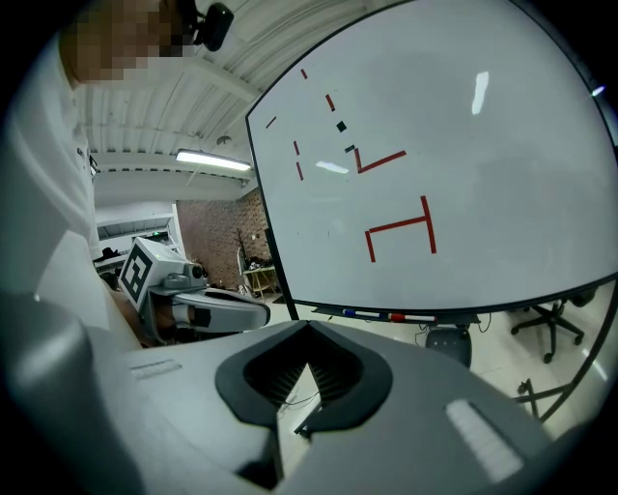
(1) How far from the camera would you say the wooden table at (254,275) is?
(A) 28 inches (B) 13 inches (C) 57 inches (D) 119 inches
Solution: D
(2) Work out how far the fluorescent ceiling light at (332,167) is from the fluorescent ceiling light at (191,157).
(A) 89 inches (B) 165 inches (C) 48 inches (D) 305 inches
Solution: A
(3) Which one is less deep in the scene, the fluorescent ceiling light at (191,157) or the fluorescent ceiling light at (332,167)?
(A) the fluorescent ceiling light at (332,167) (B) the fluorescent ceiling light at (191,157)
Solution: A
